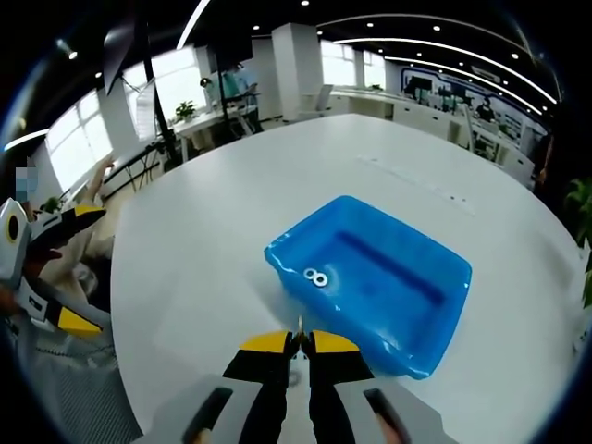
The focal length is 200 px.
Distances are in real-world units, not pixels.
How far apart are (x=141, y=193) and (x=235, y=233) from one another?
0.443m

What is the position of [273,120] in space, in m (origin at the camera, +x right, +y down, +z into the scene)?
(-0.605, -2.772, 4.075)

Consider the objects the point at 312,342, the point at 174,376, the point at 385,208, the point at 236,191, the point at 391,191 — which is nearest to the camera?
the point at 312,342

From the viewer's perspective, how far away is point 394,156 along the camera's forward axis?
0.432m

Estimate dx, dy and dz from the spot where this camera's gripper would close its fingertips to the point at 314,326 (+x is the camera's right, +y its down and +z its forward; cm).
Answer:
(1.0, 2.3, 4.3)

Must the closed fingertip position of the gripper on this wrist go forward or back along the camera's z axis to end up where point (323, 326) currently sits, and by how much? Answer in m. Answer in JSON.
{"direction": "forward", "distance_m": 0.042}

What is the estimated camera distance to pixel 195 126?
1506mm

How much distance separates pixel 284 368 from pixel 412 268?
18.0cm

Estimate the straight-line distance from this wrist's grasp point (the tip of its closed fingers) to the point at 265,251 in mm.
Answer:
73

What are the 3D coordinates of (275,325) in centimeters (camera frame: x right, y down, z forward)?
(-2.2, 8.5, 17.3)

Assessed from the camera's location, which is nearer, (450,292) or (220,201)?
(450,292)

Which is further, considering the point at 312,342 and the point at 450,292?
the point at 450,292

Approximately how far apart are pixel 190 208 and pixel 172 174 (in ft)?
0.945

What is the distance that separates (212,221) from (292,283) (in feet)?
0.657

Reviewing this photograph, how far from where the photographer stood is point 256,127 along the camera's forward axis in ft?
7.170

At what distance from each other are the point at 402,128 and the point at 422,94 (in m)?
4.710

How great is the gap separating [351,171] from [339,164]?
1.68 inches

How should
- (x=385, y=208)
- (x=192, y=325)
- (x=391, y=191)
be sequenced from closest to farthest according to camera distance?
(x=192, y=325), (x=385, y=208), (x=391, y=191)

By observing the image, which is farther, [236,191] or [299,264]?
[236,191]

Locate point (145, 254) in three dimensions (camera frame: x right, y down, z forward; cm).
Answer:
(-25.8, 3.1, 25.6)

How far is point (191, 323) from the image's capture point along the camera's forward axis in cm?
17.5

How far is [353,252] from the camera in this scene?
0.224m

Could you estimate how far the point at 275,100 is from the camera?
3822 millimetres

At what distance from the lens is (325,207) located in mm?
208

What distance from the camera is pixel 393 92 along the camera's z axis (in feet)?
14.367

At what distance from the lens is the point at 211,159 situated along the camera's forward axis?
52.8 centimetres

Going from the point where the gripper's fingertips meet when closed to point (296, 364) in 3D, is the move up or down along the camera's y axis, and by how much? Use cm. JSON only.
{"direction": "down", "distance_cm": 5.0}
